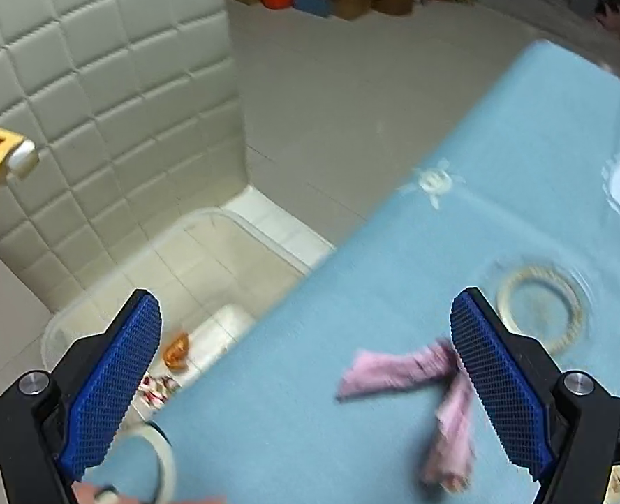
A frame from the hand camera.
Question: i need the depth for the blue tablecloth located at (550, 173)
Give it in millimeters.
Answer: about 297 mm

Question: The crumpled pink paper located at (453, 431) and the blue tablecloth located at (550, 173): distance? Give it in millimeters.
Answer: about 231 mm

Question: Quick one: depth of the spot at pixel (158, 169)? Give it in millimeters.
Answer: about 531 mm

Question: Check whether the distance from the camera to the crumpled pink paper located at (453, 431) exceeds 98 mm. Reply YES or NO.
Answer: YES

